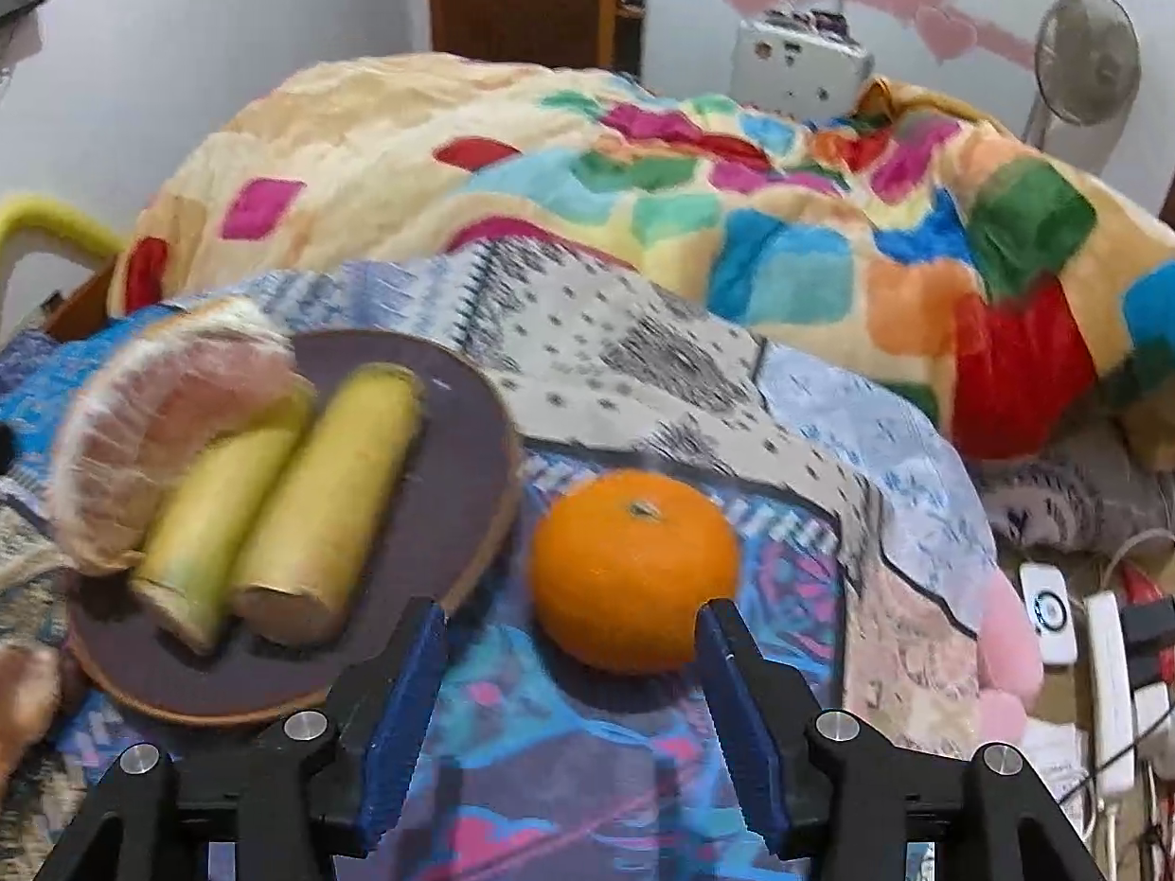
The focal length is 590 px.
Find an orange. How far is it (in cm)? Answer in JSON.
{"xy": [628, 555], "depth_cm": 15.3}
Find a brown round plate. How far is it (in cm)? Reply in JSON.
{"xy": [453, 504], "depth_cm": 19.9}
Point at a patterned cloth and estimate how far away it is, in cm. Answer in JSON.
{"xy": [575, 880], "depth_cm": 12.9}
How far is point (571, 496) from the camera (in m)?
0.175
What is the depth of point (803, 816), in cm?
6.0
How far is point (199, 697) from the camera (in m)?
0.141
